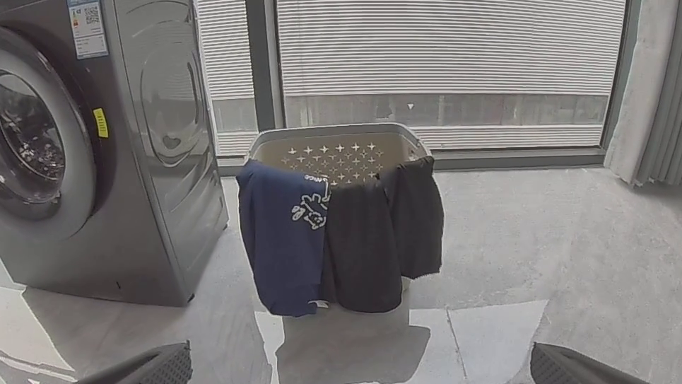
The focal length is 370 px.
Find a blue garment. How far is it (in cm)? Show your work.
Pixel: (282, 206)
Endpoints: (242, 236), (324, 241)
Apparent size = √((324 - 242)² + (241 - 236)²) = 82 px
True size ≈ 15.2 cm
Depth = focal length × true size / apparent size = 370 × 15.2 / 82 = 68.6 cm
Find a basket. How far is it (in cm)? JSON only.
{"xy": [338, 153], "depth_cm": 93.1}
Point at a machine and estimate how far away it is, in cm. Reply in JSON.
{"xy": [61, 44], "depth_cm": 52.4}
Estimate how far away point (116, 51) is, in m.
0.550
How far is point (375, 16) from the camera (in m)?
1.277
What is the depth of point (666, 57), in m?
1.035
